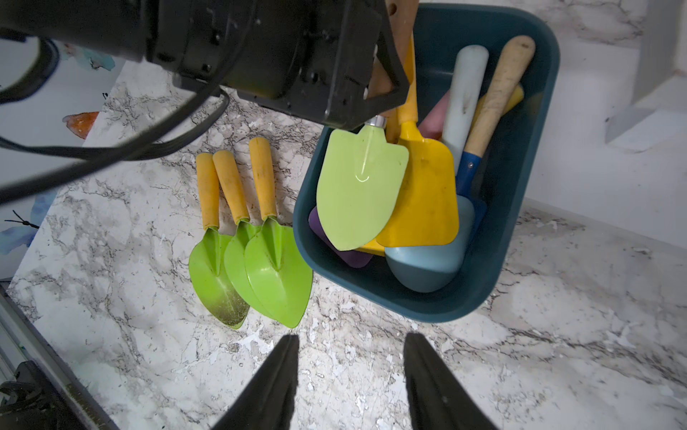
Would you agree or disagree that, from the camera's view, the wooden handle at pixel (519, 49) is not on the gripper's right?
disagree
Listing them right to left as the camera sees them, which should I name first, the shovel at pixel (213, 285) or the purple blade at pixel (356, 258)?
the purple blade
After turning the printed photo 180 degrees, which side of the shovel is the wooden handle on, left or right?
left
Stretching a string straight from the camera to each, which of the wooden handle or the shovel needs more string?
the shovel
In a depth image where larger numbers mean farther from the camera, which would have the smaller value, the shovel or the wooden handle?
the wooden handle
